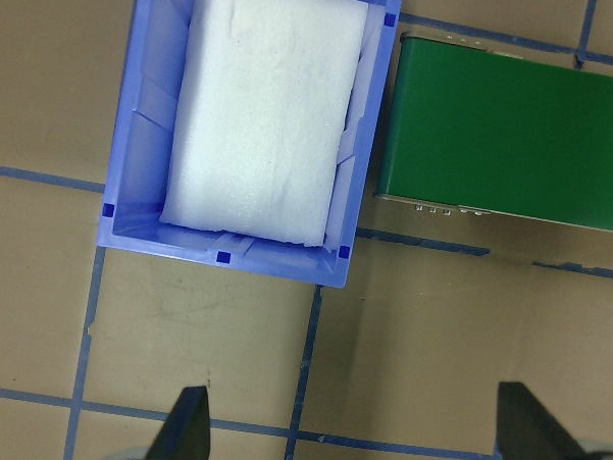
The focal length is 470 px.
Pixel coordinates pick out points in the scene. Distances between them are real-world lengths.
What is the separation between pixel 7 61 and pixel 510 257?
1.910 ft

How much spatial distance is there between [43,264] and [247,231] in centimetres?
22.4

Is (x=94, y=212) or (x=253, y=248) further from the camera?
(x=94, y=212)

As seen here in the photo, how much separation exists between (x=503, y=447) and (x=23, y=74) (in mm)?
548

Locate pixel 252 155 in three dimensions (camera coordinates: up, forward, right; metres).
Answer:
(0.076, 0.481, -0.055)

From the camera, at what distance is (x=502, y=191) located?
17.92 inches

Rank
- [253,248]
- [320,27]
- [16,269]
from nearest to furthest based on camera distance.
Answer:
[253,248] < [320,27] < [16,269]

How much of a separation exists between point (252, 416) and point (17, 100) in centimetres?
42.2

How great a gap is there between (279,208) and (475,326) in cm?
26.3

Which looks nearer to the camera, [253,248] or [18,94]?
[253,248]

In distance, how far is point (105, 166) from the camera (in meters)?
0.505

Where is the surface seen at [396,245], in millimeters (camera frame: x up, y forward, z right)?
(-17, 528, 100)

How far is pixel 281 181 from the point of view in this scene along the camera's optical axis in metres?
0.484

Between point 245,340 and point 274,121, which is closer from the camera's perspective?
point 274,121

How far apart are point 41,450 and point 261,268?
1.183ft

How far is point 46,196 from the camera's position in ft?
1.652

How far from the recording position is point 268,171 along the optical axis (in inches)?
19.01

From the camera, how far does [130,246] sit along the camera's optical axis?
37.5 cm

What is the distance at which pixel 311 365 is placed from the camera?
20.94 inches

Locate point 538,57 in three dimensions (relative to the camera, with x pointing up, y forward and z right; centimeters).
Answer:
(19.2, 52.2, 25.8)

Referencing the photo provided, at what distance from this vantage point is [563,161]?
18.03 inches

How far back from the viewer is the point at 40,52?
49.3 centimetres

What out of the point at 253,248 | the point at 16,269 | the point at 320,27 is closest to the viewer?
the point at 253,248
